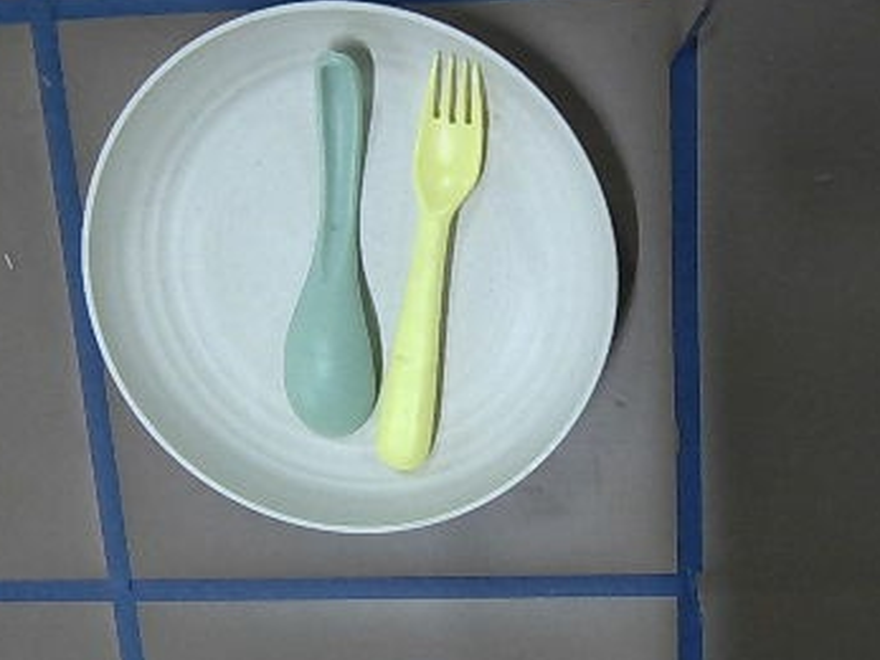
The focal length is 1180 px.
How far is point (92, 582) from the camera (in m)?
0.500
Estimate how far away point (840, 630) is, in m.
0.482
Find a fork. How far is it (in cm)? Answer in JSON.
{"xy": [450, 153], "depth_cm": 43.6}
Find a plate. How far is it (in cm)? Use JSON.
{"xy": [206, 181], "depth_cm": 45.3}
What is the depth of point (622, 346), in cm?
46.3
